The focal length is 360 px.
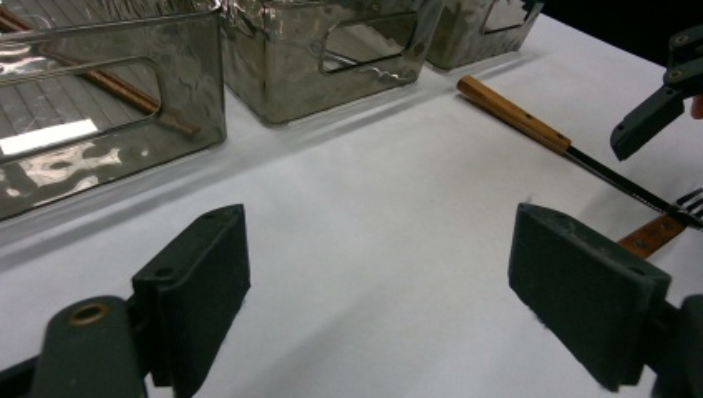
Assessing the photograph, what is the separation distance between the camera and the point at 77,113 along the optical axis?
202 mm

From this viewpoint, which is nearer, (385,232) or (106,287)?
(106,287)

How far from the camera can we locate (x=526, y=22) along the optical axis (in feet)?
1.186

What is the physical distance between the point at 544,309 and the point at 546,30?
0.502 meters

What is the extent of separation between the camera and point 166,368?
0.067 meters

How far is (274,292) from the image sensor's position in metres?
0.154

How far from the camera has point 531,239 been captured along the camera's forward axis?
0.088 meters

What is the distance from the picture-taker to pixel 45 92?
8.19 inches

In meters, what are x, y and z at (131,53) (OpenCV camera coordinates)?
(-0.087, -0.058, 0.143)

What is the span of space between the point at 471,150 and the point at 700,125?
11.23 inches

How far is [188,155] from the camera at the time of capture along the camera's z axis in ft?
0.647

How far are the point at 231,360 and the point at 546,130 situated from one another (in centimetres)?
26.1

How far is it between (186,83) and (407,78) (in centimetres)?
17.9

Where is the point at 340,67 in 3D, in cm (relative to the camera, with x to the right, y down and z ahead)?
(-0.6, -8.4, 23.1)

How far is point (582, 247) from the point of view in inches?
2.91

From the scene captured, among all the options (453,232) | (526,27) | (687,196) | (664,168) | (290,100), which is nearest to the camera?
(453,232)

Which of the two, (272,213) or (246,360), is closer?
(246,360)

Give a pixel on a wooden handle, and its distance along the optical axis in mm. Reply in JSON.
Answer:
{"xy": [513, 115], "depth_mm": 277}
